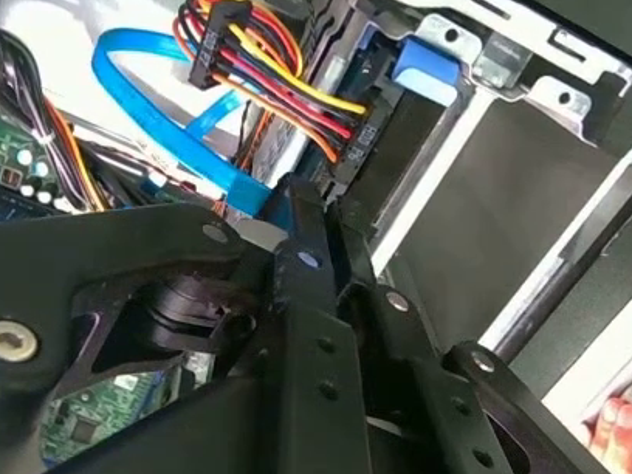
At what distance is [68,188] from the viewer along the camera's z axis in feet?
0.88

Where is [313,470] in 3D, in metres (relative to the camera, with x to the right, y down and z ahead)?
(0.000, 0.025, 0.066)

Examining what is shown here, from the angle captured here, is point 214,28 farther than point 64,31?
No

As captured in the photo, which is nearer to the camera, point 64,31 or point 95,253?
point 95,253

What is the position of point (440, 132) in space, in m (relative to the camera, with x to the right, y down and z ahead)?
(0.035, -0.029, 0.176)

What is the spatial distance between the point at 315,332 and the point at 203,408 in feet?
0.07

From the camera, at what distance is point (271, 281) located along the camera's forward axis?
0.358 feet

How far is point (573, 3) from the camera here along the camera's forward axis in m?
0.14

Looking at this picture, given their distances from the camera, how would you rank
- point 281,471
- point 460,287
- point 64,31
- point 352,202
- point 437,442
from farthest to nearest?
1. point 64,31
2. point 460,287
3. point 352,202
4. point 437,442
5. point 281,471

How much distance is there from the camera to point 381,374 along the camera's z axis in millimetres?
108

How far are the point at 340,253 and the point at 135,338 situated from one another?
0.05m

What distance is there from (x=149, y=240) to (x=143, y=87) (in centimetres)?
23.9

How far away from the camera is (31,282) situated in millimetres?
76

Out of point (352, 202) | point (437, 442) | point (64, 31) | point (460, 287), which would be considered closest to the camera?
point (437, 442)

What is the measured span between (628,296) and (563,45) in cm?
7.4

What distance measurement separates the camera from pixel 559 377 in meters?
0.19

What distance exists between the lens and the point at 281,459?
2.61 inches

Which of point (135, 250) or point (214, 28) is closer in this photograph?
point (135, 250)

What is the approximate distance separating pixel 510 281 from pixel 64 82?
0.24 metres

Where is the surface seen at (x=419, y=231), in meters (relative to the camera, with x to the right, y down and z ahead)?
(0.054, -0.003, 0.328)

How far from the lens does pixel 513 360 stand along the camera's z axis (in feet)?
0.62

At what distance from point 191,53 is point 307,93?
37 mm

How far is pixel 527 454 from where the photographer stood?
0.10m
